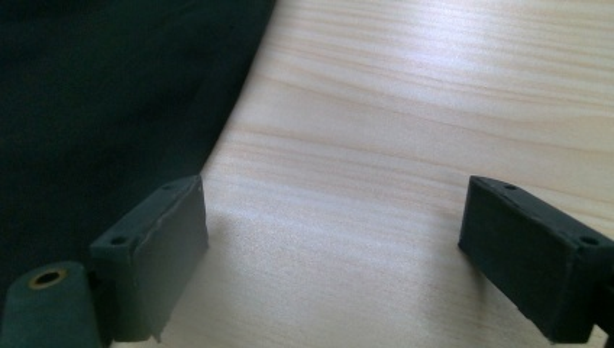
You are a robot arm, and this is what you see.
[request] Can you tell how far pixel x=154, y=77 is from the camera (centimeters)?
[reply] 16.3 cm
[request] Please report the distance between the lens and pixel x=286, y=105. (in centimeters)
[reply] 14.9 cm
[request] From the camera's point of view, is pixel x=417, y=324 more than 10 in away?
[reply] No
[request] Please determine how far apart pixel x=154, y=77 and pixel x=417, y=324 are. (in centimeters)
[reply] 16.4 cm
